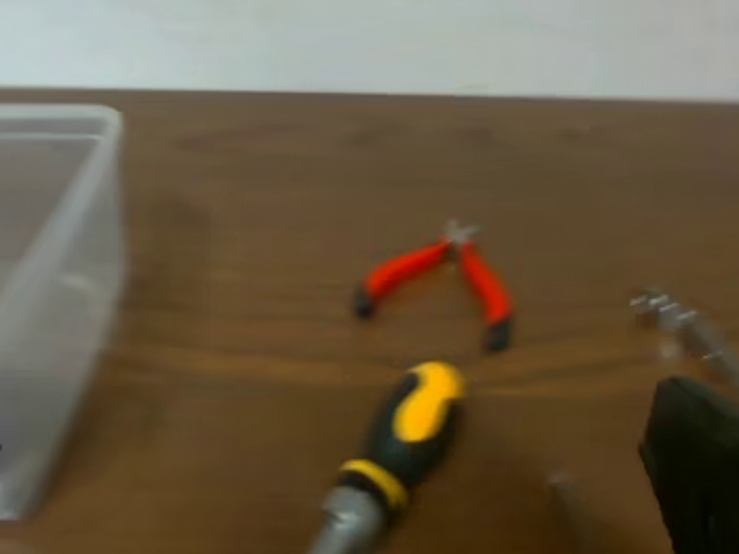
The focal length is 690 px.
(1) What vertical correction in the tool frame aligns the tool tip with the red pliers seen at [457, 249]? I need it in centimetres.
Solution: It's 13.4 cm down.
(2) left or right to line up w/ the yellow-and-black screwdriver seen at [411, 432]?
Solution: Right!
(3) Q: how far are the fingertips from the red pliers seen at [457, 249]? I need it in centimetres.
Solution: About 32.5 cm straight-line.
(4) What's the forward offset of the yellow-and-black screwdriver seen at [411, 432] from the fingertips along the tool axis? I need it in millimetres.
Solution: 132 mm in the pointing direction.
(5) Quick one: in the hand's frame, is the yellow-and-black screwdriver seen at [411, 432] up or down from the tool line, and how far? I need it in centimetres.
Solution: Shift 12.9 cm down.
